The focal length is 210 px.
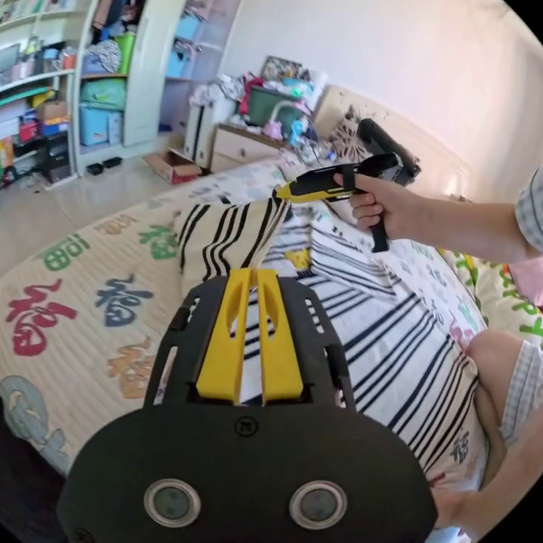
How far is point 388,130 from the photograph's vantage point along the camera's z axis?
1.318 m

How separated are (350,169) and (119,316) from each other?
35.8cm

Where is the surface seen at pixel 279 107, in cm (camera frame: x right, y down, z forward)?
(8.6, -119.0, 121.4)

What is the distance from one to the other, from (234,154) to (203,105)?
0.528m

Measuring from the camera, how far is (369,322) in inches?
14.89

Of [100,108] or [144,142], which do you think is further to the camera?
[144,142]

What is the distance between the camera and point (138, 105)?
1203 millimetres

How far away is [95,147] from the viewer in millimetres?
1196

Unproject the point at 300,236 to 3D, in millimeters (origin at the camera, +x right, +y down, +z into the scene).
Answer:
(74, -89, 518)

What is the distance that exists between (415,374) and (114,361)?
49.9 cm

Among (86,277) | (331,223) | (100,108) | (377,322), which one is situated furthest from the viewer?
(100,108)

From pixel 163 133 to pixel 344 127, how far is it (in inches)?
77.56

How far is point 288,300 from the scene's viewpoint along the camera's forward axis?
100mm

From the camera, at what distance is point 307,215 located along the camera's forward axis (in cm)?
62.2

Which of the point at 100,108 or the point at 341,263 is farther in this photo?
the point at 100,108

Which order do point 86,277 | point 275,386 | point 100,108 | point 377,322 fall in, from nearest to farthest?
point 275,386
point 86,277
point 377,322
point 100,108

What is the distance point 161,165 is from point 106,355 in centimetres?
160.9

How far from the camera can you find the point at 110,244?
0.305 metres

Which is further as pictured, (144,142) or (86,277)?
(144,142)

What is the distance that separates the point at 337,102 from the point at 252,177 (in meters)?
1.376

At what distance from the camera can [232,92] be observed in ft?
3.942

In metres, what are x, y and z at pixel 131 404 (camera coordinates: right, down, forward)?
(-0.148, 0.148, 0.163)

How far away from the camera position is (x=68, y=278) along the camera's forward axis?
0.225 meters
